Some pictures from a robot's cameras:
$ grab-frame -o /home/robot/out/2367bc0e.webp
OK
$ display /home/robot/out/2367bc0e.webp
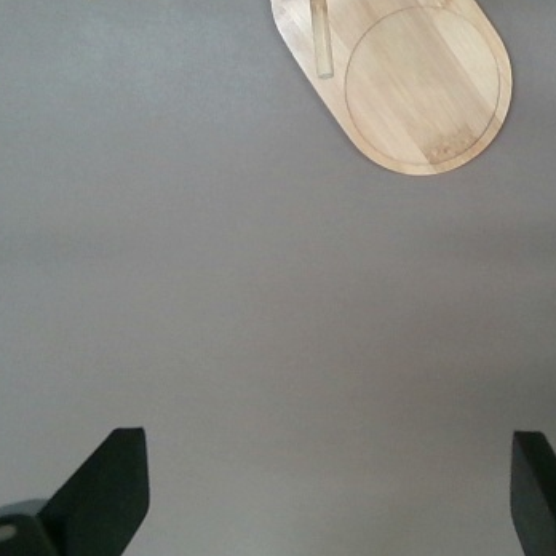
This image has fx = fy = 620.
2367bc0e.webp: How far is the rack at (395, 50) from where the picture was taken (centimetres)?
Looks like 47.4 centimetres.
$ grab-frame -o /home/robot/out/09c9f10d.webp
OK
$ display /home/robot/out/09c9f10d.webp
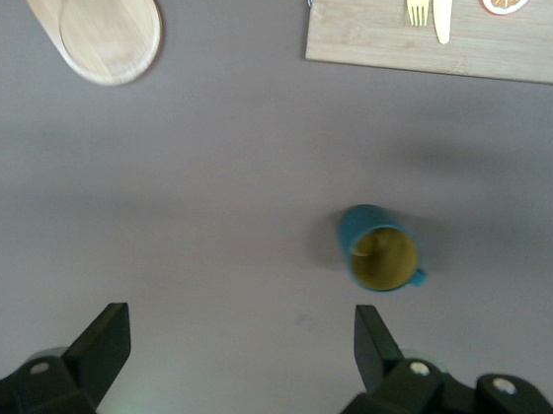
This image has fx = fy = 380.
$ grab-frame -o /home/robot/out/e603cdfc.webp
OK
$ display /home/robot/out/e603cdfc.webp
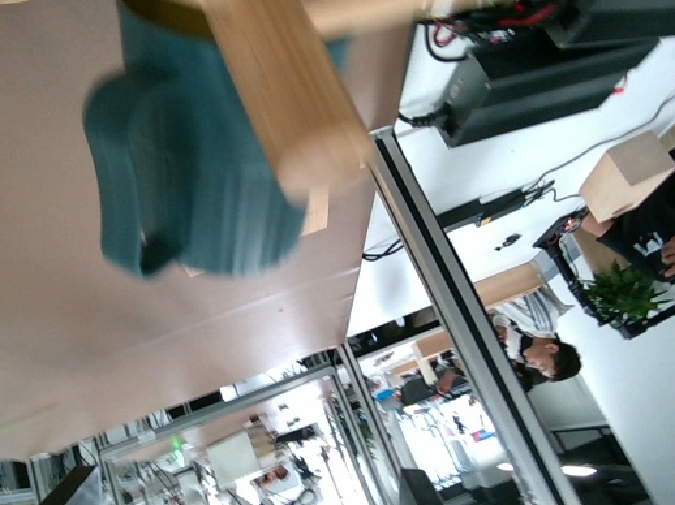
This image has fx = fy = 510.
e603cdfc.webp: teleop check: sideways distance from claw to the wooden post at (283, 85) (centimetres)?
I'd say 1.1 centimetres right.
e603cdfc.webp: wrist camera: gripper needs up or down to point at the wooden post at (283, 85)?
Up.
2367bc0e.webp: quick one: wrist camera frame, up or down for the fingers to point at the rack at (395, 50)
Move the hand up.
